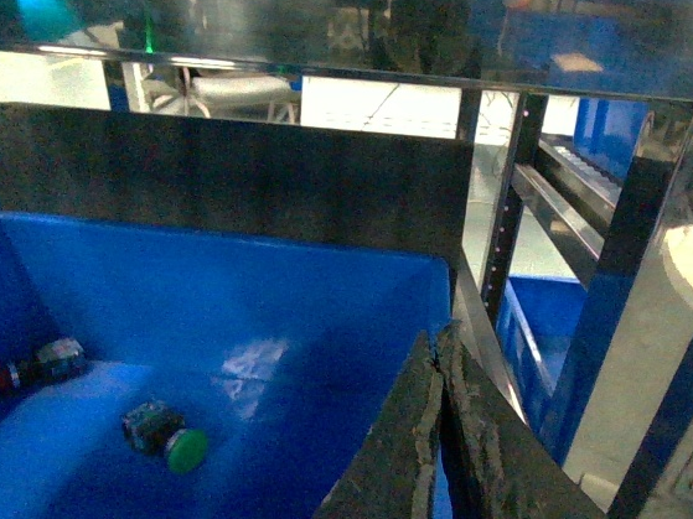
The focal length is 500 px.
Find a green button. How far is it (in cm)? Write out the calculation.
Location: (187, 447)
Endpoints: (166, 452), (206, 452)
Size in the image = 206 - 166 = 40 px
Actual size ≈ 3.4 cm
Distance = focal length * actual size / size in the image = 500 * 3.4 / 40 = 42.5 cm
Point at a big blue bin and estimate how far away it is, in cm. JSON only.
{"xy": [275, 342], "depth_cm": 52.4}
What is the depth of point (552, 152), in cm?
83.2
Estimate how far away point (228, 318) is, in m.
0.52
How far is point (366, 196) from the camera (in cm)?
47.9
